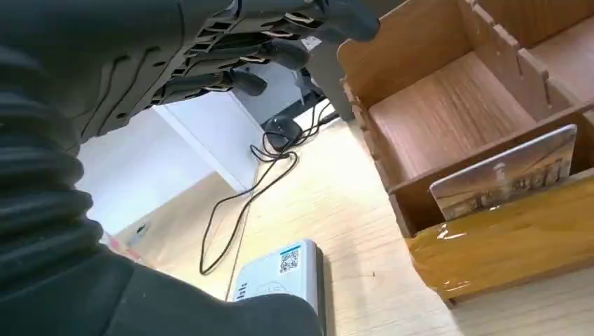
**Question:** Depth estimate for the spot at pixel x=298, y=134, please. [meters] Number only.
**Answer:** 0.486

